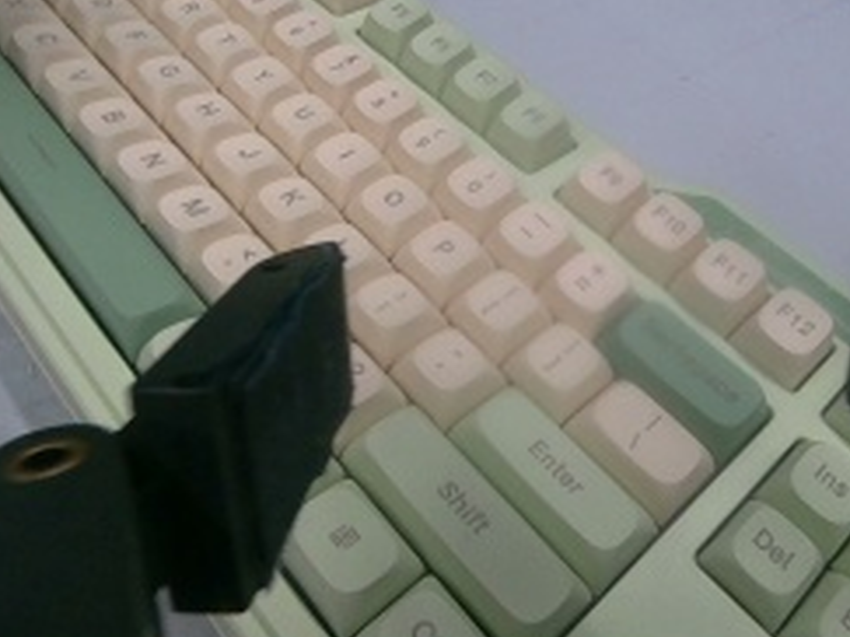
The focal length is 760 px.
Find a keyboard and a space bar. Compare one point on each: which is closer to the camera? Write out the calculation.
Keyboard: at (180, 99), depth ≈ 19.1 cm
Space bar: at (131, 288), depth ≈ 15.5 cm
Comparison: 15.5 < 19.1
Closer: space bar
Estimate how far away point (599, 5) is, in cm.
33.0
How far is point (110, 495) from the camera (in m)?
0.060
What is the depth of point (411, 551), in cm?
13.3
